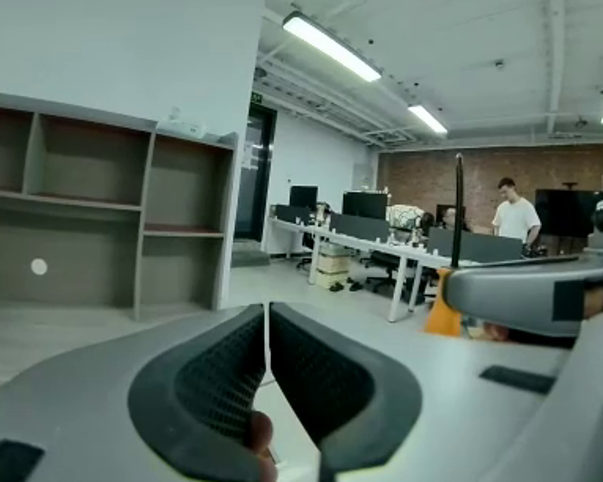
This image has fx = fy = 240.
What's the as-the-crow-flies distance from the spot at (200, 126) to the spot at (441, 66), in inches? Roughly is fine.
122 inches
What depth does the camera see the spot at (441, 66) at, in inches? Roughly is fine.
87 inches
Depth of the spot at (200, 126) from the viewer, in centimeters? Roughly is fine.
60 centimeters
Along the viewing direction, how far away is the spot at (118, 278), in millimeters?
633 millimeters
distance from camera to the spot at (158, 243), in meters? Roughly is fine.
0.70 meters
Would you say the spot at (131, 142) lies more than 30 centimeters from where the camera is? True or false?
true
